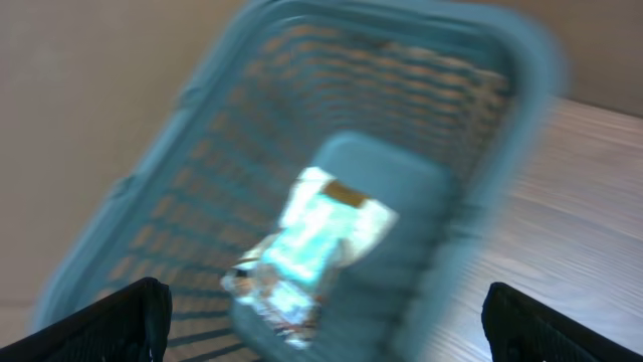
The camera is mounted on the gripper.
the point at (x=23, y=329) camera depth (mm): 377
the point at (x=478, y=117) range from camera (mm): 323
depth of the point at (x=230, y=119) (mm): 374
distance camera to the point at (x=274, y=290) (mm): 451
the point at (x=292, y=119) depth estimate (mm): 458
